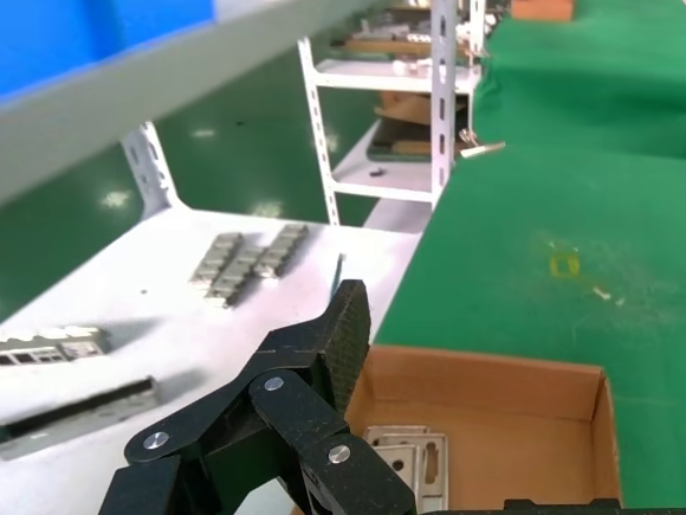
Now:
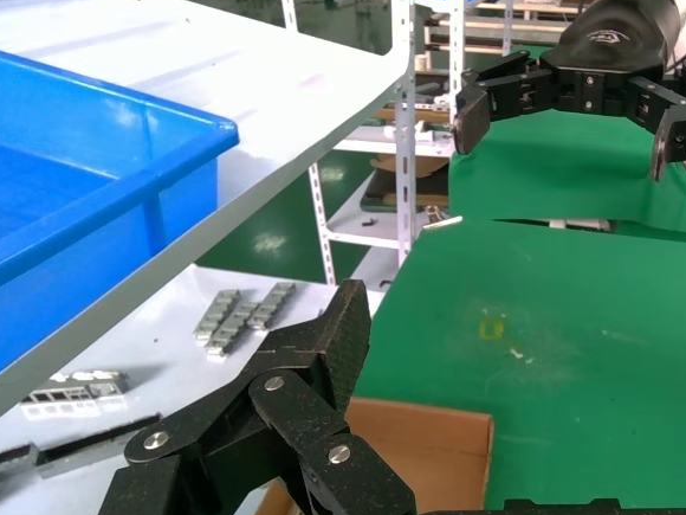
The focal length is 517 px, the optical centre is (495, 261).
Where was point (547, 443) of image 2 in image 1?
[666, 404]
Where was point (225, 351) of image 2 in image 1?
[229, 302]
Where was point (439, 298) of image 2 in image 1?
[493, 231]
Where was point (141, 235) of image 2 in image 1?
[65, 11]
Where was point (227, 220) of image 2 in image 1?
[232, 50]
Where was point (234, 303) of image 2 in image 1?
[237, 248]
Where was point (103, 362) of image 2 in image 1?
[78, 317]
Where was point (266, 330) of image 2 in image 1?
[278, 277]
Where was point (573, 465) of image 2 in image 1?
out of view
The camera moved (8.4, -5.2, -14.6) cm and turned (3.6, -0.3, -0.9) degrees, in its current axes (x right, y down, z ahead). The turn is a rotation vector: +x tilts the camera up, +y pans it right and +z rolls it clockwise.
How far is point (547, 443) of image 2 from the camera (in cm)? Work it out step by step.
In image 1: (666, 404)
Lens distortion: small
Without the rotation = (666, 404) rotated by (-3.6, 0.3, 0.9) degrees = (670, 443)
Parallax in x = 670 - 547 = 123 px
Pixels from centre = 670 - 495 = 175 px
Depth = (focal length · move right - pixels from centre · move ahead) / parallax = (517 · 8.4 - 175 · (-14.6)) / 123 = (4342.8 - (-2555)) / 123 = 6897.8 / 123 = 56.1 cm
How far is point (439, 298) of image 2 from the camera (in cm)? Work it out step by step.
In image 1: (493, 231)
Lens distortion: small
Without the rotation = (493, 231) rotated by (-3.6, 0.3, 0.9) degrees = (496, 264)
Parallax in x = 496 - 439 = 57 px
Pixels from centre = 496 - 495 = 1 px
Depth = (focal length · move right - pixels from centre · move ahead) / parallax = (517 · 8.4 - 1 · (-14.6)) / 57 = (4342.8 - (-14.6)) / 57 = 4357.4 / 57 = 76.4 cm
